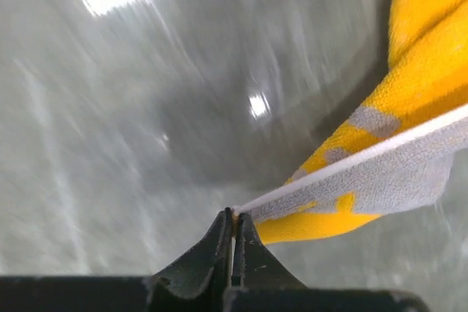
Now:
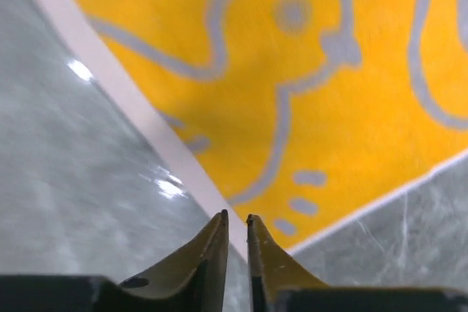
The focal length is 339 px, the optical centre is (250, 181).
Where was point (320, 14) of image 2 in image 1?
out of view
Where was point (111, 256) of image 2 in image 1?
[121, 196]
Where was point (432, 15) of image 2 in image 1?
out of view
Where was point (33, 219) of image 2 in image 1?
[22, 132]
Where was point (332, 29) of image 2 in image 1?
out of view
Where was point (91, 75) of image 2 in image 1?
out of view
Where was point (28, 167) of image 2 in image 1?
[20, 56]
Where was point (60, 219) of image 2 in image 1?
[58, 137]
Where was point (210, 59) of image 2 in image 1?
out of view
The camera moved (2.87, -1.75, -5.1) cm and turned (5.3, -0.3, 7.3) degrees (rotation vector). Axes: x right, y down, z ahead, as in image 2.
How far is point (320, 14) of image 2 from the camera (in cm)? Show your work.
Match in image 1: out of view, so can't triangulate
Estimated depth ~ 18.2 cm
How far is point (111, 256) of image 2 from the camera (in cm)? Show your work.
Match in image 1: (121, 196)
Lens distortion: small
Corrected for the turn = (121, 196) rotated by (-5.3, 0.3, -7.3) degrees = (127, 244)
Disparity in x = 127 - 111 = 16 px
Pixels from centre = 127 - 250 = -123 px
Depth = (focal length * move right - pixels from centre * move ahead) / disparity = (339 * 2.87 - (-123) * (-5.1)) / 16 = (972.93 - 627.3) / 16 = 345.63 / 16 = 21.6 cm
